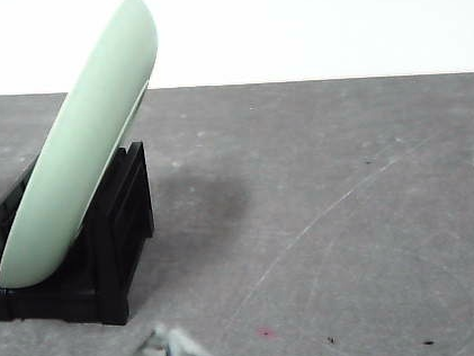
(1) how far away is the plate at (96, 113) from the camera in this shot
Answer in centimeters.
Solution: 24.0 cm
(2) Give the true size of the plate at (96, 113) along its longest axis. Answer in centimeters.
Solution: 17.2 cm
